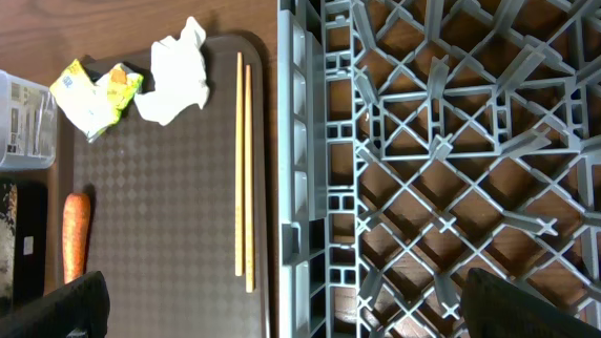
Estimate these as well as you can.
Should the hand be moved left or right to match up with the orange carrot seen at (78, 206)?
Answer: left
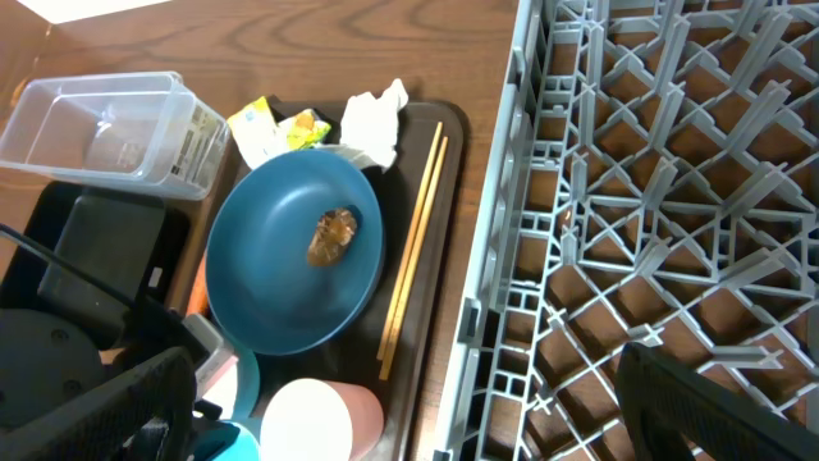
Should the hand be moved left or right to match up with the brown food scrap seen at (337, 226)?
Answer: left
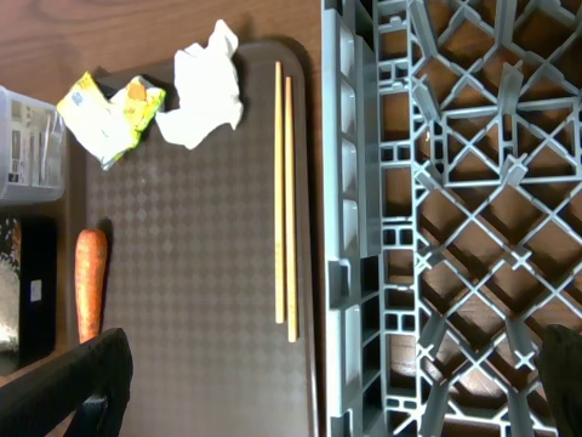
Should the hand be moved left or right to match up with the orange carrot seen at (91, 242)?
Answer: left
